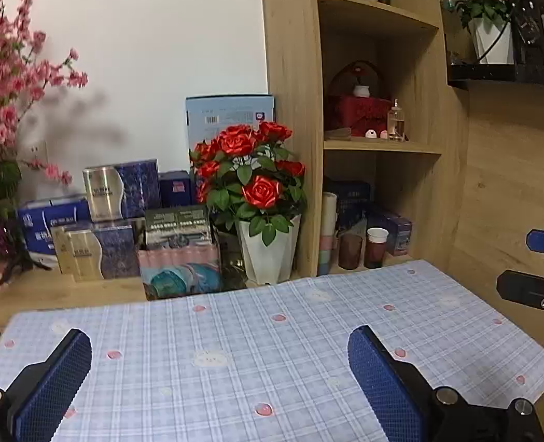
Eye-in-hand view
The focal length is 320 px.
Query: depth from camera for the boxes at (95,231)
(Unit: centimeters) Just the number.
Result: 79.1
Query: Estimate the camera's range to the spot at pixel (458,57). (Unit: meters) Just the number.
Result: 0.744
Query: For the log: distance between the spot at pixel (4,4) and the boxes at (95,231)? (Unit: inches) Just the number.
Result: 36.0
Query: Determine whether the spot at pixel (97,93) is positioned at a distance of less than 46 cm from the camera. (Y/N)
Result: N
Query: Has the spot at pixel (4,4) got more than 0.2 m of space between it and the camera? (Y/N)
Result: Y
